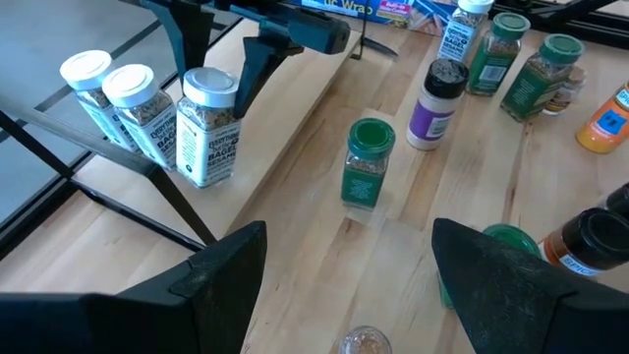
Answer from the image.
true distance the surface at x=466, y=276 to the surface at x=225, y=165: 0.262m.
camera depth of the surface at x=225, y=165: 0.309m.
depth of the surface at x=326, y=119: 0.460m.
range to the surface at x=247, y=322: 0.088m.
the surface at x=466, y=276 depth: 0.085m.
farther target (the surface at x=296, y=328, the surface at x=333, y=142): The surface at x=333, y=142.
depth to the surface at x=558, y=235: 0.272m.
dist the surface at x=558, y=235 to the surface at x=326, y=119: 0.303m.
